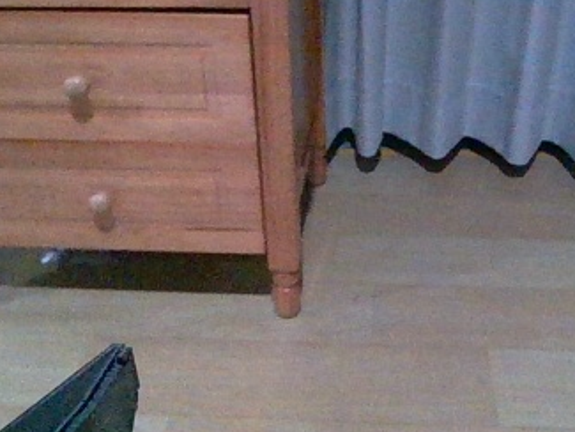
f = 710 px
I need the actual distance from the surface at (467, 277) to the surface at (154, 29), not the on-screen one. [cm] Just the number. -> 56.2
Tell me the distance from the viewpoint to the surface at (420, 399). [cm] Just the number. -> 81.6
From where this photo was taken, how far away is the surface at (170, 392) in cm? Just the number. -> 85.0
